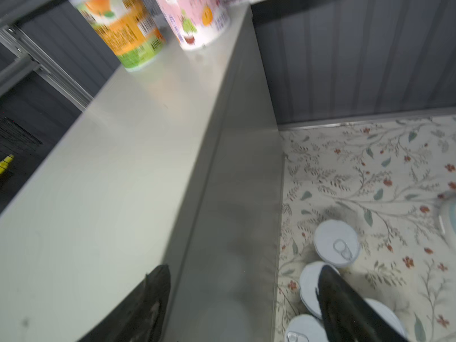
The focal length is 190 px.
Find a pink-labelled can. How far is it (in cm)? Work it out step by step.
Position in the image: (197, 19)
Edges: (169, 25), (228, 25)
Size in pixels = 228 − 169 = 59 px
True size ≈ 7.2 cm
Distance from the camera = focal length × true size / size in pixels = 190 × 7.2 / 59 = 23.2 cm
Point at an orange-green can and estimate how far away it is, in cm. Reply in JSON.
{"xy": [121, 22], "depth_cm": 23.3}
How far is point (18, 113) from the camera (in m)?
0.557
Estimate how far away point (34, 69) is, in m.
0.577
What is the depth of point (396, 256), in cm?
34.9
